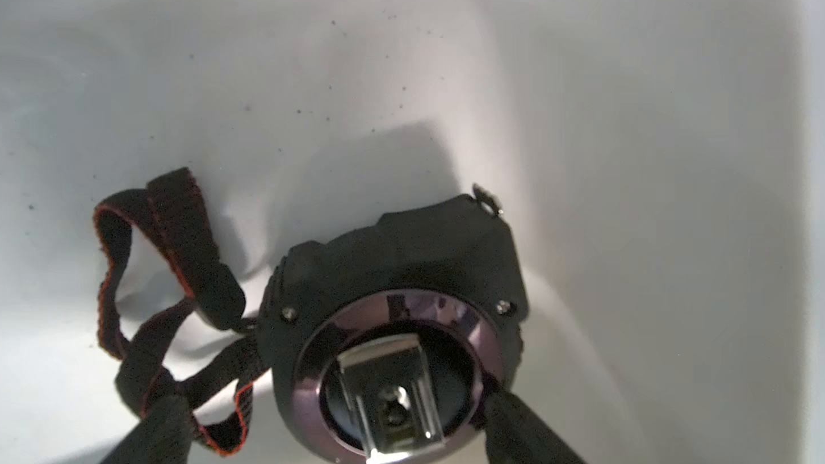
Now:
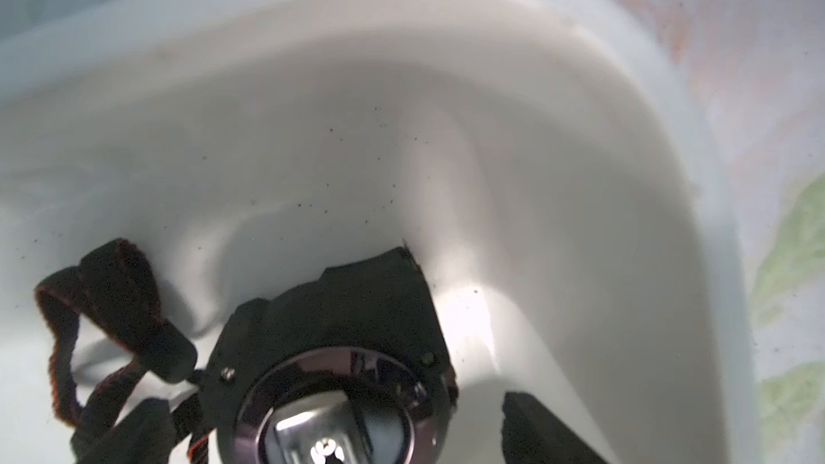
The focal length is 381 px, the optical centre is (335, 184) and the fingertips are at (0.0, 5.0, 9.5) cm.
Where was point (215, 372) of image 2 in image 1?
[275, 311]
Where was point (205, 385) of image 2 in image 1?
[263, 324]
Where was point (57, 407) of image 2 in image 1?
[101, 336]
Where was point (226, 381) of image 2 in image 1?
[287, 321]
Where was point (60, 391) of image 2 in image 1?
[105, 320]
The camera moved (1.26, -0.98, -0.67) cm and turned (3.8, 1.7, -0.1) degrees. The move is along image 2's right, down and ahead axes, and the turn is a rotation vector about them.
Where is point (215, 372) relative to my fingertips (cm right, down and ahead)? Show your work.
Same point in image 1: (275, 311)
Lens distortion: small
Without the rotation = (275, 311) rotated by (-3.8, -1.7, 0.1) degrees = (261, 340)
Parallax in x = 261 - 215 = 46 px
Pixels from centre = 261 - 335 = -74 px
Depth = (focal length * move right - pixels from centre * move ahead) / parallax = (381 * 1.26 - (-74) * (-0.67)) / 46 = (480.06 - 49.58) / 46 = 430.48 / 46 = 9.4 cm
Right of the camera ≈ -2.9 cm
Down from the camera ≈ 4.3 cm
From the fingertips = (right, down, depth) - fingertips = (-2.9, 4.3, 9.4) - (0.0, 5.0, 9.5) = (-2.9, -0.7, -0.1) cm
Would closing now pinch that exact spot? maybe
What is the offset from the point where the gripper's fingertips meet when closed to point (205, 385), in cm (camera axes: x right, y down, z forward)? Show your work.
Same point in image 1: (263, 324)
Lens distortion: small
Without the rotation = (263, 324) rotated by (-3.8, -1.7, 0.1) degrees = (249, 354)
Parallax in x = 249 - 205 = 44 px
Pixels from centre = 249 - 335 = -86 px
Depth = (focal length * move right - pixels from centre * move ahead) / parallax = (381 * 1.26 - (-86) * (-0.67)) / 44 = (480.06 - 57.62) / 44 = 422.44 / 44 = 9.6 cm
Right of the camera ≈ -3.3 cm
Down from the camera ≈ 4.7 cm
From the fingertips = (right, down, depth) - fingertips = (-3.3, 4.7, 9.6) - (0.0, 5.0, 9.5) = (-3.3, -0.3, 0.1) cm
Would closing now pinch that exact spot? maybe
